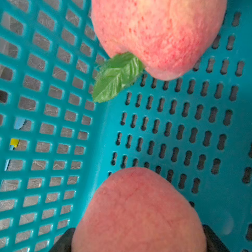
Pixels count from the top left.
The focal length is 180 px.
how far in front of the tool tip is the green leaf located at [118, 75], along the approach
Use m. I'd say 0.059m.
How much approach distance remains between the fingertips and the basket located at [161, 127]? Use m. Close to 0.057m.
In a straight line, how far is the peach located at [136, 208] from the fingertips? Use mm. approx 32mm
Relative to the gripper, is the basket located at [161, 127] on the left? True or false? False
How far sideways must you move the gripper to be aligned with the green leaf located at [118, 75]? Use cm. 1.4cm to the left, roughly.
